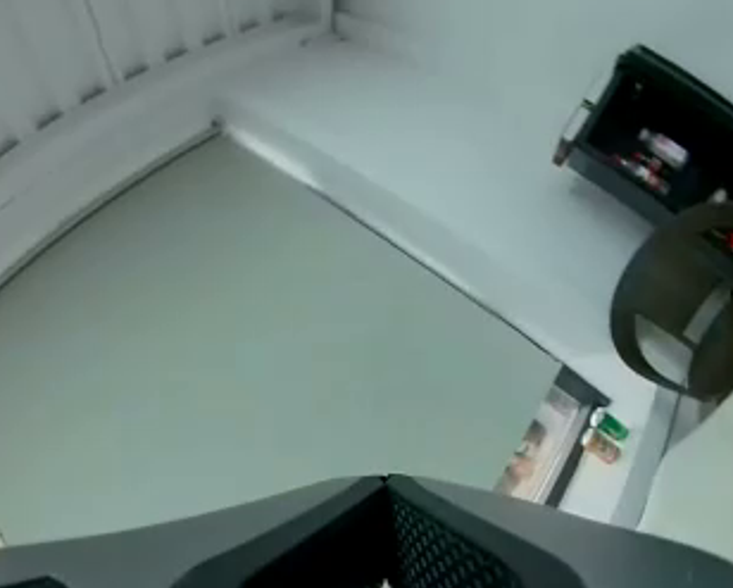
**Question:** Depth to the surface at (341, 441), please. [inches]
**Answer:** It's about 41.0in away.

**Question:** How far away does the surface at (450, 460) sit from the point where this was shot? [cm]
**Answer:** It's about 103.9cm away.

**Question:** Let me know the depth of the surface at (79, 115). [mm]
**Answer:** The camera is 1305mm from the surface at (79, 115).

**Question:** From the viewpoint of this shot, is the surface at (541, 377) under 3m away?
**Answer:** yes

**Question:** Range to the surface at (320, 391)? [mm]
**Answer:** Depth: 1118mm.

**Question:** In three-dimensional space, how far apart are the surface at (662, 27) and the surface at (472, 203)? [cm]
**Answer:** Looks like 118.1cm.

